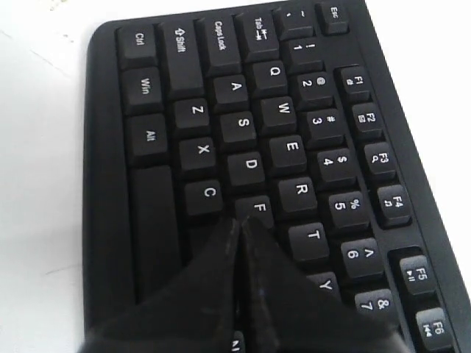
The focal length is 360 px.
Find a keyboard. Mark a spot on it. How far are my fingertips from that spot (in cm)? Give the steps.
Where the fingertips would meet: pixel (239, 264), depth ~ 12.0 cm
Keyboard: pixel (259, 110), depth ~ 16.2 cm
Forward = object depth - fingertip depth = 16.2 - 12.0 = 4.2 cm
Right of the fingertips ~ 0.9 cm
Down from the fingertips ~ -5.7 cm
Total distance = sqrt(forward**2 + right**2 + down**2) = sqrt(4.2**2 + 0.9**2 + (-5.7)**2) = 7.1 cm
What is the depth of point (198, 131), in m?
0.158
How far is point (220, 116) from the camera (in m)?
0.159
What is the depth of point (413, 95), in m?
0.193
